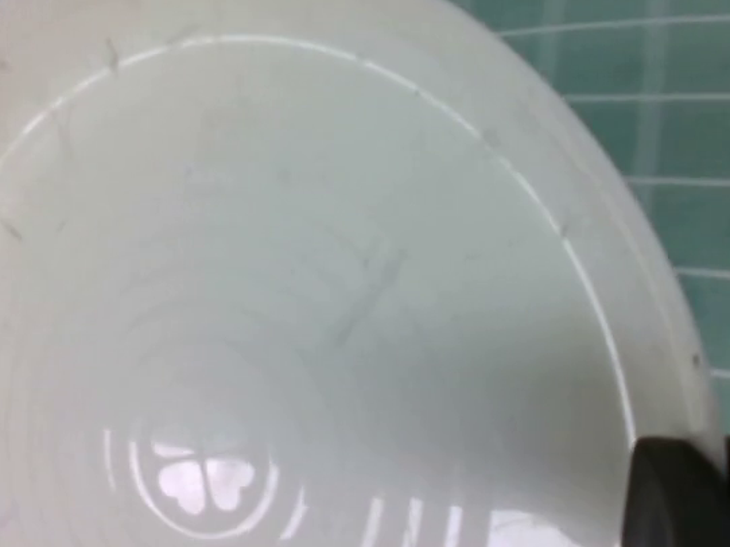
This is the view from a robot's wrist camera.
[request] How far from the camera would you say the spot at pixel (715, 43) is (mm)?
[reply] 385 millimeters
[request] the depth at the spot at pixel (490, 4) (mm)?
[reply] 443 millimeters
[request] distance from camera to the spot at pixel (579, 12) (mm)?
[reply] 419 millimeters
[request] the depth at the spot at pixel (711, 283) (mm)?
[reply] 341 millimeters
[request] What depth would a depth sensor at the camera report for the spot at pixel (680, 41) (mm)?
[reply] 392 millimeters
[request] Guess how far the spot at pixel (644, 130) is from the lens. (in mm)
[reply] 381 millimeters
